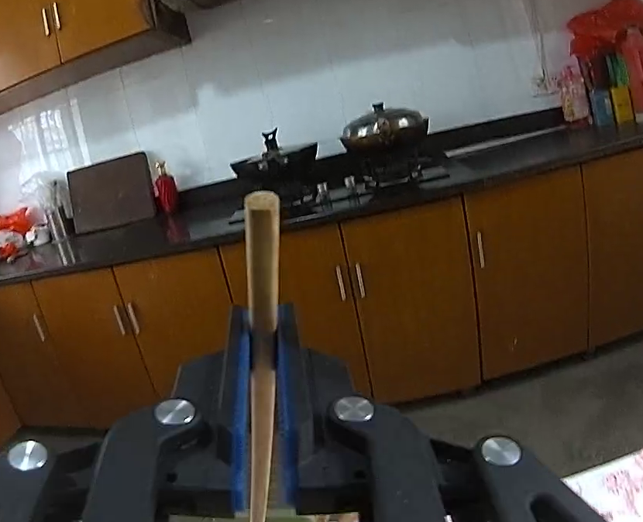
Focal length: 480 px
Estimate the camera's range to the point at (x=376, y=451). 7.2cm
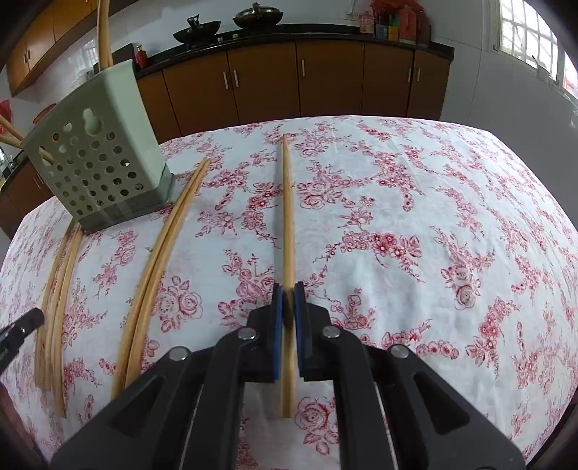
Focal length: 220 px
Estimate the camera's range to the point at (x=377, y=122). 28.9cm
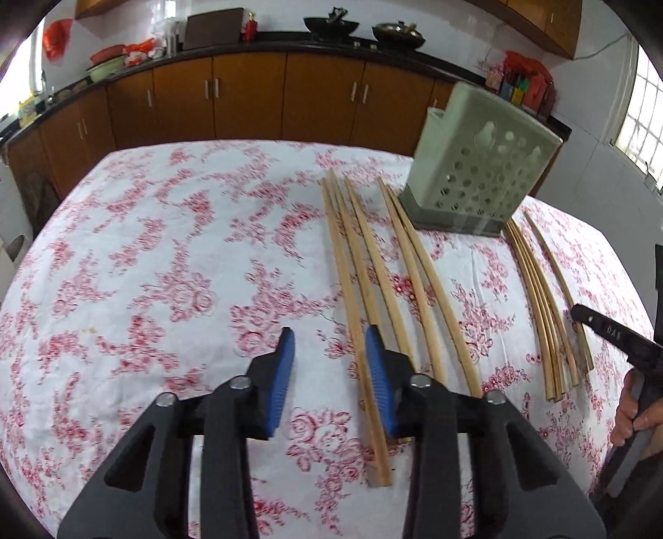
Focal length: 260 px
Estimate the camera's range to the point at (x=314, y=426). 11.8cm
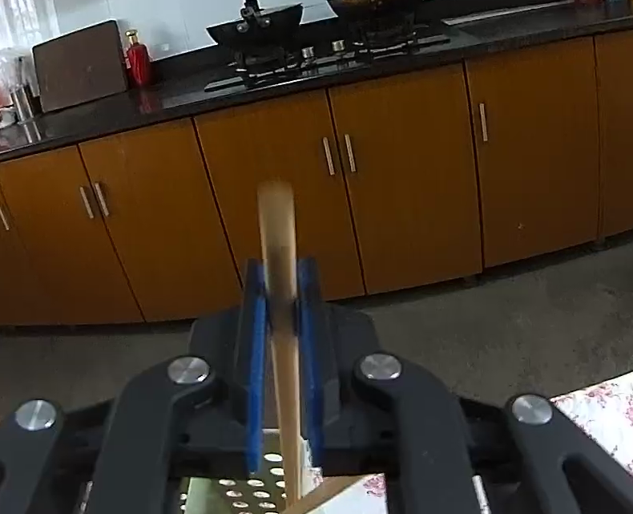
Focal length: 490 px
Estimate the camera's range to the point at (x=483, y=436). 7.6cm
